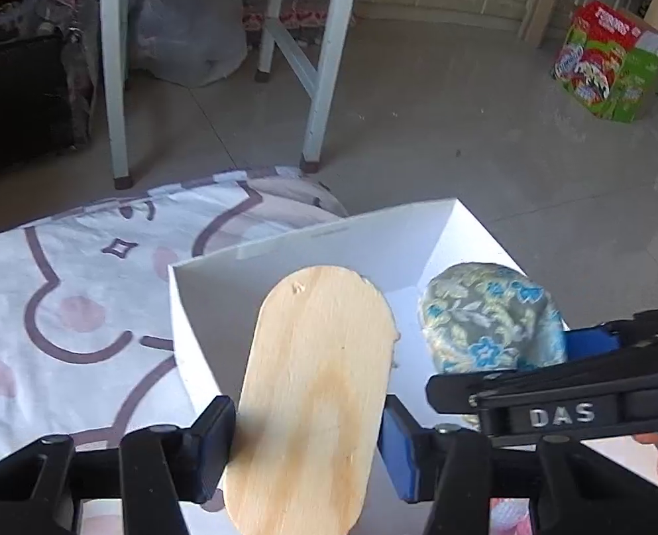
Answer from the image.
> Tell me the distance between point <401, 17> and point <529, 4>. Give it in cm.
64.8 cm
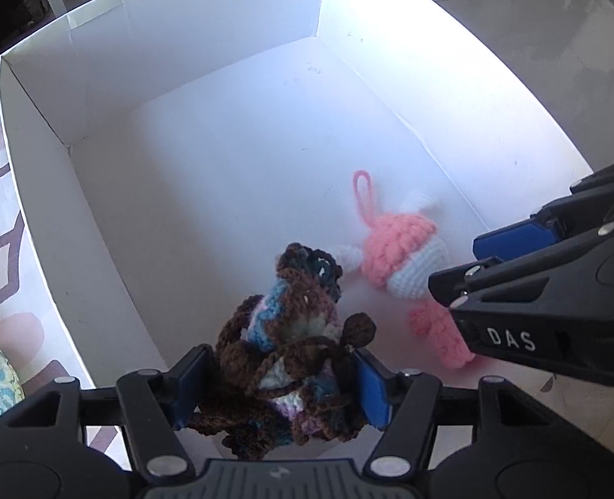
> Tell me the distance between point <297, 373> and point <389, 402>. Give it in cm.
3.2 cm
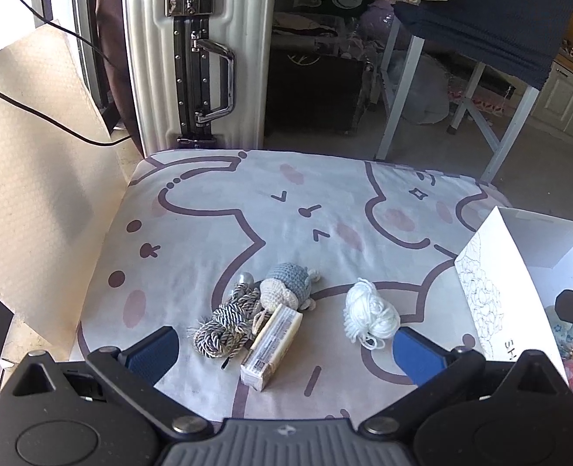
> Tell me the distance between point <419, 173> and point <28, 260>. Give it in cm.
60.8 cm
